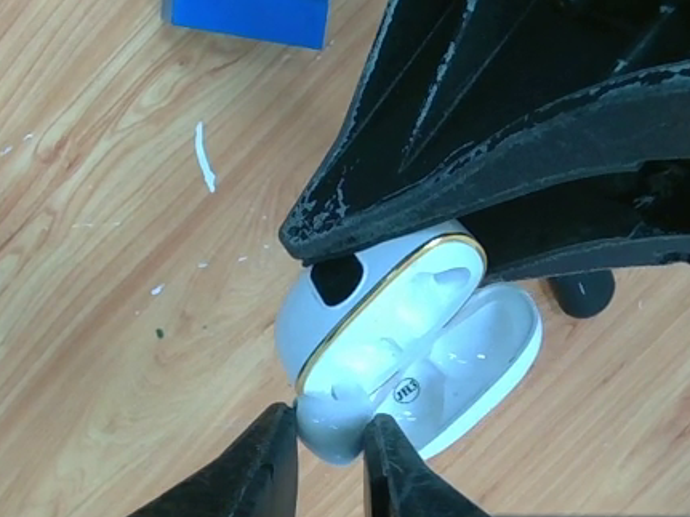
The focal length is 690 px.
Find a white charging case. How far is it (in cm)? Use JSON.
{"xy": [407, 344], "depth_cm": 15.6}
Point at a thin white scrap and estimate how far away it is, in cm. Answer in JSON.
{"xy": [200, 152], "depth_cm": 32.9}
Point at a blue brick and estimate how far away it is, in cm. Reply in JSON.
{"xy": [256, 0], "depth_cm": 27.8}
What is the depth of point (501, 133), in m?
0.118
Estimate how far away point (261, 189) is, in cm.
34.9
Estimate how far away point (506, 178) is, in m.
0.125
